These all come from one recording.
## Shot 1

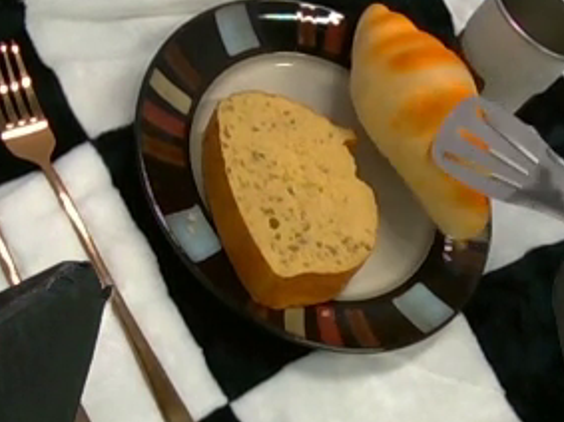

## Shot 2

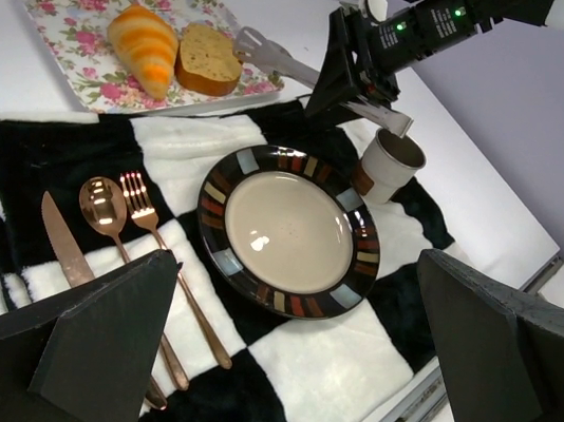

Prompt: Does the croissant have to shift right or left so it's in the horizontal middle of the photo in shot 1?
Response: Left

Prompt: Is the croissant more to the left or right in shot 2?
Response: Left

